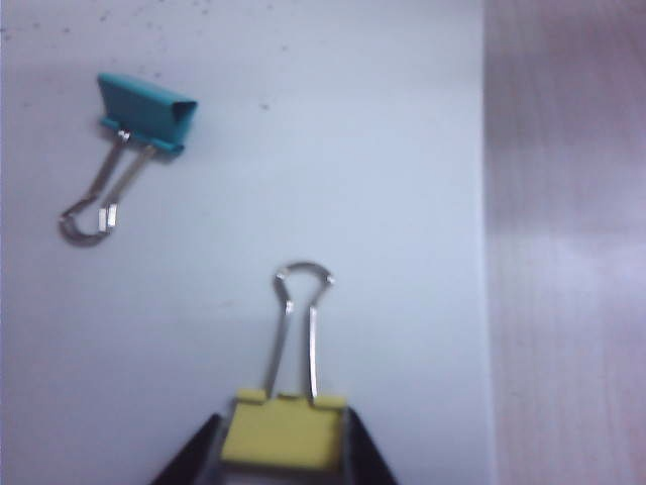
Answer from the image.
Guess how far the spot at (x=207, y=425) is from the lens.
0.091 m.
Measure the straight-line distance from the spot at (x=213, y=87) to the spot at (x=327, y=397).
0.090 m.
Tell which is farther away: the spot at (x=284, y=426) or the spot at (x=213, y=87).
The spot at (x=213, y=87).
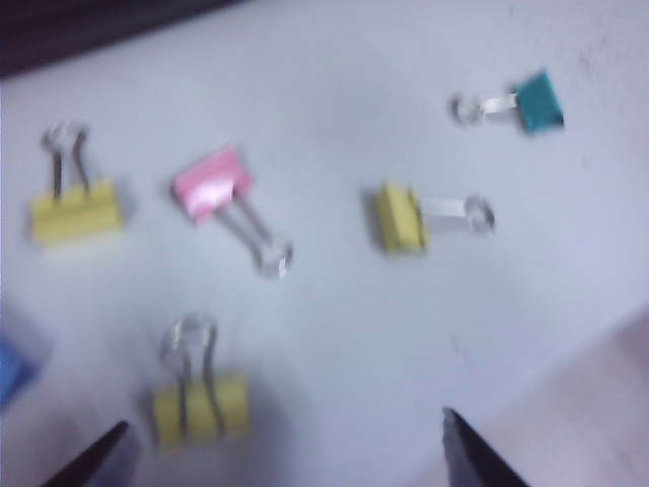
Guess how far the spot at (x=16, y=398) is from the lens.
0.129 m.
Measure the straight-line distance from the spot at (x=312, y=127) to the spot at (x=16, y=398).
0.134 m.
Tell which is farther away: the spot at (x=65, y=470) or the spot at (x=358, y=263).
The spot at (x=358, y=263).
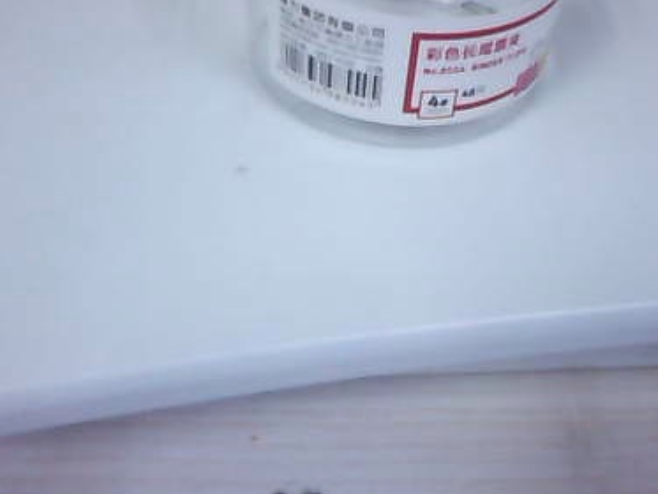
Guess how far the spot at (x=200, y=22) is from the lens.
0.278 m.
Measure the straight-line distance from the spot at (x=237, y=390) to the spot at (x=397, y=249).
0.055 m.
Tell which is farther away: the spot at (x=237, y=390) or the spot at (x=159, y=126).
The spot at (x=159, y=126).
